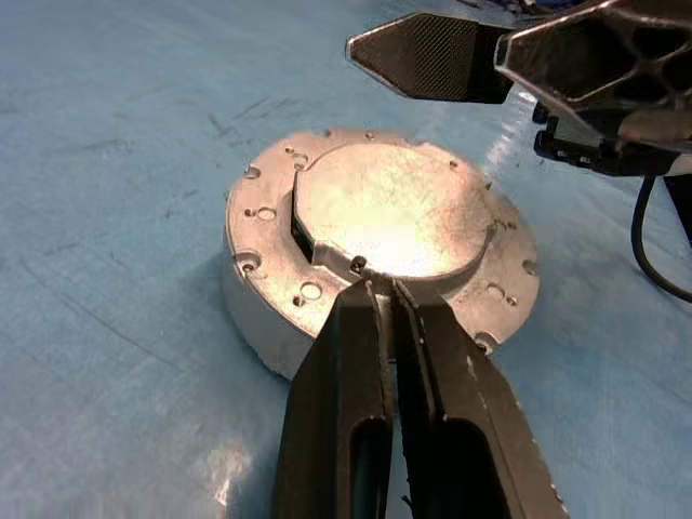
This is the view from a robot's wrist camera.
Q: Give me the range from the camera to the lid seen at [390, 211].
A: 121 mm
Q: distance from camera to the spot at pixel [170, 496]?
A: 95 mm
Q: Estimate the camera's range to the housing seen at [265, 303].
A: 105 mm
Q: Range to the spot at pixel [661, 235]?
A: 288 mm
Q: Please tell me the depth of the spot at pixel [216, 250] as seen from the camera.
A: 153 mm
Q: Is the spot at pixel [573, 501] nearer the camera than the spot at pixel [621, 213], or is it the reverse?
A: The spot at pixel [573, 501]
